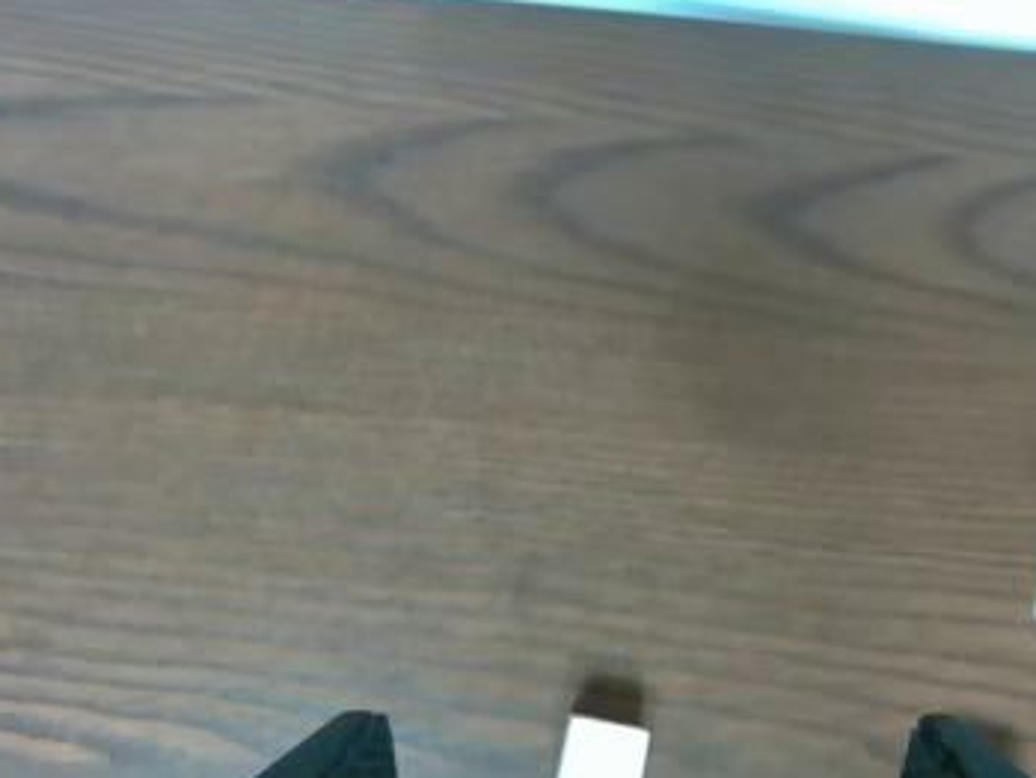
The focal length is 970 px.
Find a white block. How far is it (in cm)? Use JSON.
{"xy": [604, 758], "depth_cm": 36.0}
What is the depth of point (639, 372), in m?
0.430
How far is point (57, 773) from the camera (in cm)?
36.4
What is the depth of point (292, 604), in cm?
38.8
